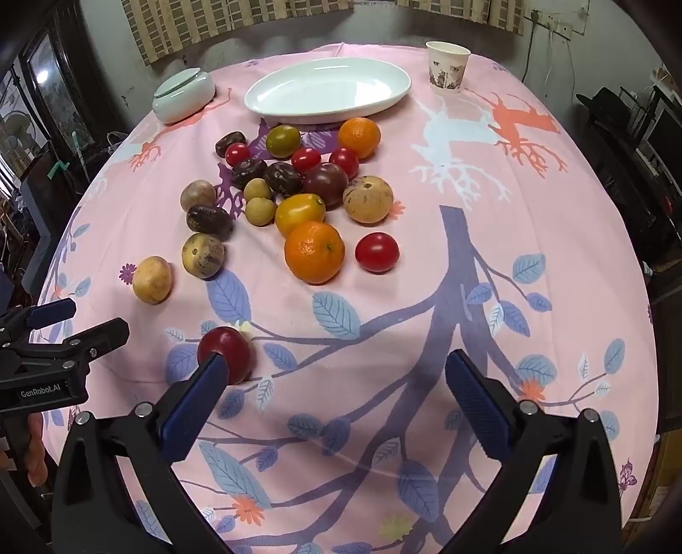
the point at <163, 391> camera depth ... 17.1 cm
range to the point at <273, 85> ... 35.9 cm
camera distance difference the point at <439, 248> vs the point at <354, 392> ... 4.2 cm
